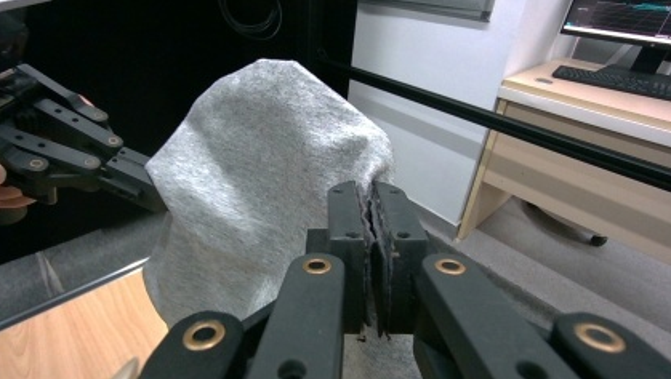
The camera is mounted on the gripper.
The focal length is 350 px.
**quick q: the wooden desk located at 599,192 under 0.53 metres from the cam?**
No

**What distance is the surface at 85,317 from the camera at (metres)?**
0.506

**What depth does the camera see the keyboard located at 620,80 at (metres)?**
1.198

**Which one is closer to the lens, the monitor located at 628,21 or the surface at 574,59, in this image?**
monitor located at 628,21

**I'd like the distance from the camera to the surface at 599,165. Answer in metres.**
0.816

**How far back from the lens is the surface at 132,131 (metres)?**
1.255

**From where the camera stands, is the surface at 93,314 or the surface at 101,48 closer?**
surface at 93,314

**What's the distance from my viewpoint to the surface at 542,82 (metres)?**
1.187

